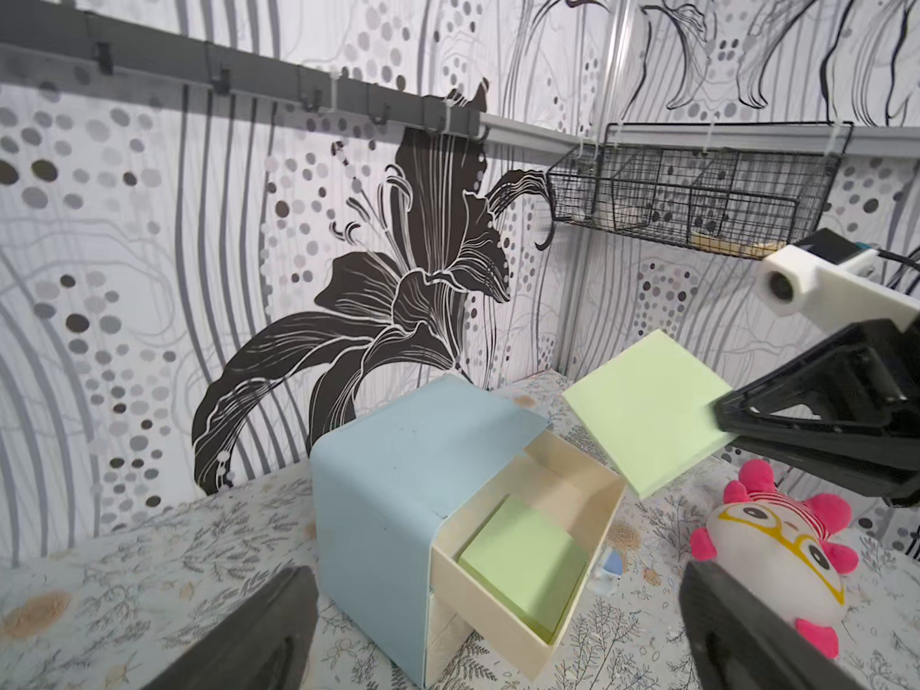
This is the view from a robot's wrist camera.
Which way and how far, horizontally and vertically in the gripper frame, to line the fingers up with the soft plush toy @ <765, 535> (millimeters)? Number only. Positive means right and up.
[+272, -241]
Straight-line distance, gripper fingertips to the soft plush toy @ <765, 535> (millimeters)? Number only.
422
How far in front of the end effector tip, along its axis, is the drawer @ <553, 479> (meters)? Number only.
0.227
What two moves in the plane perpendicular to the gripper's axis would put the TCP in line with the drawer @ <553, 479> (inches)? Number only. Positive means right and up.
[+2.3, -7.2]
